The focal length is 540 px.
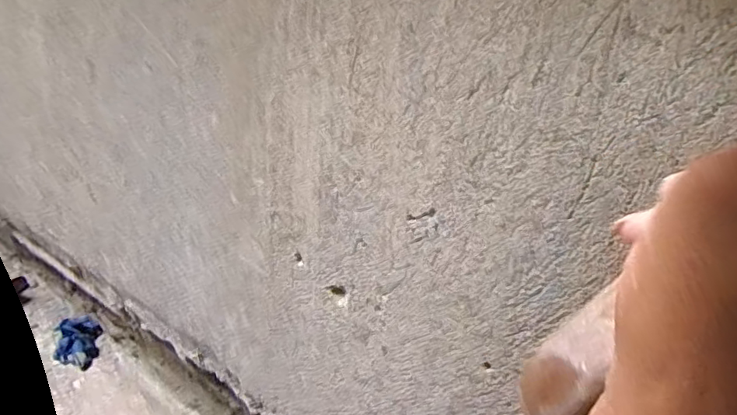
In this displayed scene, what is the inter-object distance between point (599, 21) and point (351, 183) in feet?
0.79

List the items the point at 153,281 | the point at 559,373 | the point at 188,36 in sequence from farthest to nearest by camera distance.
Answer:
the point at 153,281 → the point at 188,36 → the point at 559,373

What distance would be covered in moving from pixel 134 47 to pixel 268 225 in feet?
0.89

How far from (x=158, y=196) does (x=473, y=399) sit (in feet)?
1.53

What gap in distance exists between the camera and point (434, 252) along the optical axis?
453mm

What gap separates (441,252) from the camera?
0.45m

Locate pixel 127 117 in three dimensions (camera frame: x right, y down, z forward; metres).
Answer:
(-0.307, -0.114, 0.687)

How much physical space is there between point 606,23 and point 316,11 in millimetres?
230

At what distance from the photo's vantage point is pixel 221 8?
0.52 metres

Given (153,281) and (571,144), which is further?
(153,281)

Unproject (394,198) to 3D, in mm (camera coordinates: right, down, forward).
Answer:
(22, -8, 459)

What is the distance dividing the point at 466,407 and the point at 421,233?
16.7 centimetres

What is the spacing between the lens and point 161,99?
0.63 metres

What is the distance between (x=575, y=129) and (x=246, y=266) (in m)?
0.41

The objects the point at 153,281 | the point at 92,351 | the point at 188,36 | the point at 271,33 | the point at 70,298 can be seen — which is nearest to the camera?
the point at 271,33

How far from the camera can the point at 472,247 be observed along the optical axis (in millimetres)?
427

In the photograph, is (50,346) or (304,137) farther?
(50,346)

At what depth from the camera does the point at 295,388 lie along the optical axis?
0.65 metres

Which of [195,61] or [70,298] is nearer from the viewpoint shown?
[195,61]

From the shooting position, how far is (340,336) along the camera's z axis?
0.56 m

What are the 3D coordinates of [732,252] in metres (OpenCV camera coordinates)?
(0.080, 0.010, 0.119)

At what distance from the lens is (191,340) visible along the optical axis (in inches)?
31.02

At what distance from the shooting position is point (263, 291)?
620 mm
